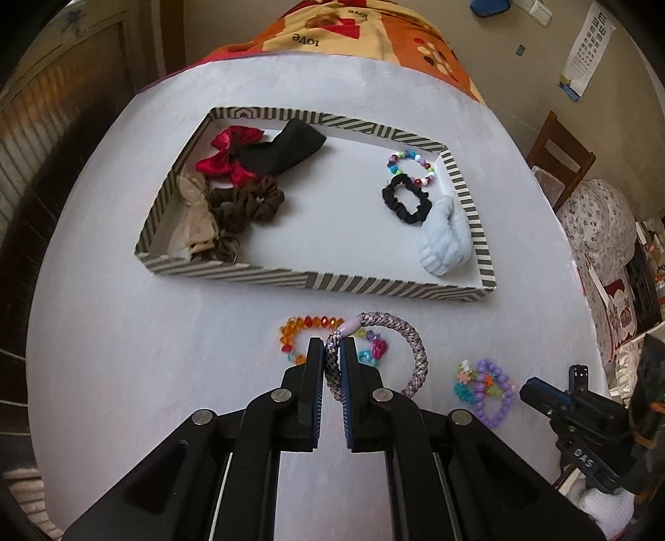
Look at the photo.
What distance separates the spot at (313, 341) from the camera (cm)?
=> 11.4cm
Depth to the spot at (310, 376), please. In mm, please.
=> 90mm
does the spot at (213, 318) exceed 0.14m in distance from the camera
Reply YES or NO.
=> YES
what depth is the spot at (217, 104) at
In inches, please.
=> 11.5in
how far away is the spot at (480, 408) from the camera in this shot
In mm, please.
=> 199mm
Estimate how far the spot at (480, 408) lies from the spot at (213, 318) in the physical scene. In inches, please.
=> 10.3in
